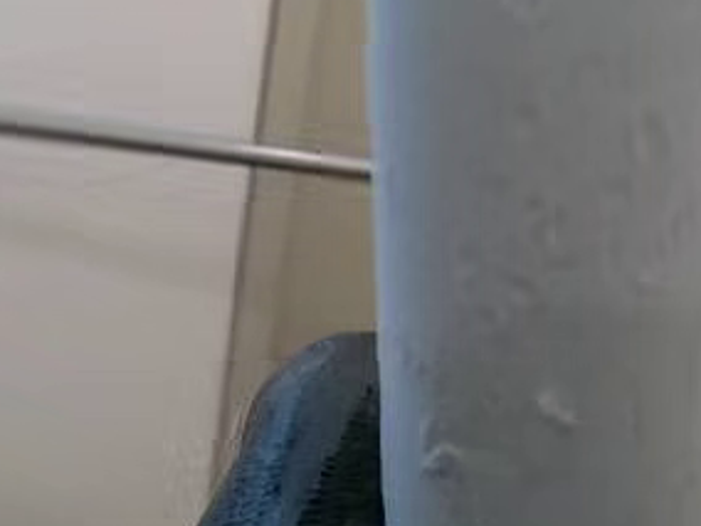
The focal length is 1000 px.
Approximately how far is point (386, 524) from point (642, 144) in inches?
1.13

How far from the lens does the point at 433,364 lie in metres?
0.058

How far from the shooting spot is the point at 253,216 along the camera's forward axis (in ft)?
3.123

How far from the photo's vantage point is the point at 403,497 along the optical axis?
0.201ft

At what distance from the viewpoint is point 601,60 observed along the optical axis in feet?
0.189

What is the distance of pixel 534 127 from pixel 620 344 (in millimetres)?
14

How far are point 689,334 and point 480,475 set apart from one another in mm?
14

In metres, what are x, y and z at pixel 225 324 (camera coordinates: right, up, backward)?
(-0.117, -0.059, -0.955)

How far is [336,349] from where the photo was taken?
0.257 ft

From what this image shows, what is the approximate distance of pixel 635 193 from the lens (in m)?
0.058

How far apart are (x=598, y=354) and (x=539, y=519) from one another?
0.010 metres

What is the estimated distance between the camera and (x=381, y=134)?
0.063 metres

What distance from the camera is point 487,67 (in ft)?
0.193

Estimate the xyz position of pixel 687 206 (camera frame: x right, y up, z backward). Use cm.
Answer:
(2.0, 0.3, -5.8)

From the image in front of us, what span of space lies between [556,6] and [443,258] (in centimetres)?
1.6

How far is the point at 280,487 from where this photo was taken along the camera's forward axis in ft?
0.218

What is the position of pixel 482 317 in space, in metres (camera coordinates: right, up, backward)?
(0.008, -0.003, -0.057)
